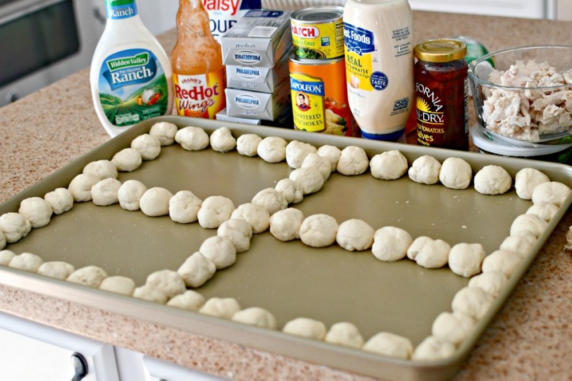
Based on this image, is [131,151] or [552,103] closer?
[552,103]

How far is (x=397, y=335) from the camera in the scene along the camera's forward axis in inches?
26.0

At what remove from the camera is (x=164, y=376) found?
0.75 m

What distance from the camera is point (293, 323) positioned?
68 centimetres

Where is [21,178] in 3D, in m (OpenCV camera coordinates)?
(-0.39, -0.02, 1.05)

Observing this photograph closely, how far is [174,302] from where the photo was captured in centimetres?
72

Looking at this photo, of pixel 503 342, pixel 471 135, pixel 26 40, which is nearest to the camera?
pixel 503 342

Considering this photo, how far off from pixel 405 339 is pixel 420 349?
2 cm

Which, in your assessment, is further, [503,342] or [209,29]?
[209,29]

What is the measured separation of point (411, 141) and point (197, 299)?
0.46 meters

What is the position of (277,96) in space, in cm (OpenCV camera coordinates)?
(-1, -14, 107)

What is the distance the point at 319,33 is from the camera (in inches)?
38.2

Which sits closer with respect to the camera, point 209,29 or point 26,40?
point 209,29

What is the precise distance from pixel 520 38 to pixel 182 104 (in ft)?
2.18

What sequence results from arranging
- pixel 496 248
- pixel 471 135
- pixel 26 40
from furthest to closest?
pixel 26 40
pixel 471 135
pixel 496 248

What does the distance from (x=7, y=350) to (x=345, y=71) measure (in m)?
0.56

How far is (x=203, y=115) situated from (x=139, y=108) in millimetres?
101

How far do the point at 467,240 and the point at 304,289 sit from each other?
198 mm

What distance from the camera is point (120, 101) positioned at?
1108 millimetres

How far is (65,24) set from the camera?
2.25m

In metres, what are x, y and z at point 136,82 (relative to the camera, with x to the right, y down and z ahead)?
(-0.23, -0.17, 1.10)

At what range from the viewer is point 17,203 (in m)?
0.95

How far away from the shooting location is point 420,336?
0.68m
